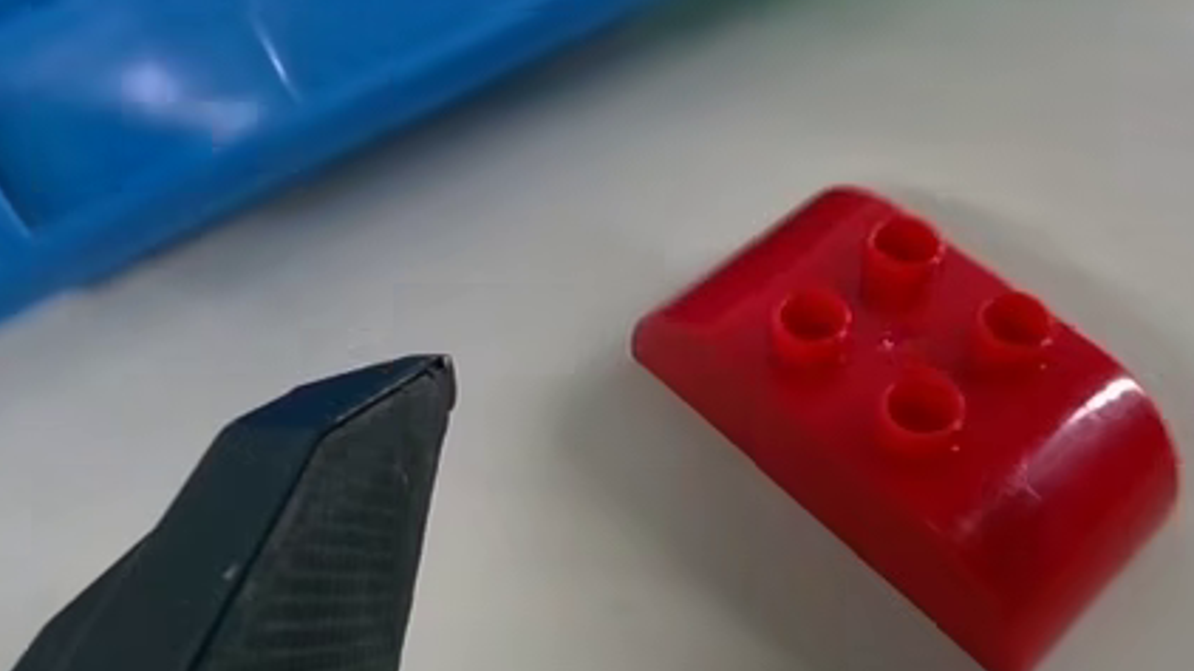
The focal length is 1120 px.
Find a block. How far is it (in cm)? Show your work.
Position in the image: (935, 414)
Opposite edges: (749, 248), (1115, 572)
Apparent size = √((1115 - 749)² + (572 - 248)²) = 489 px
Actual size ≈ 5.8 cm
Distance = focal length · actual size / apparent size = 1120 · 5.8 / 489 = 13.3 cm
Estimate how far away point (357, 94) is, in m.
0.140
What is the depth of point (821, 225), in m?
0.142
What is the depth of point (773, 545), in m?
0.131
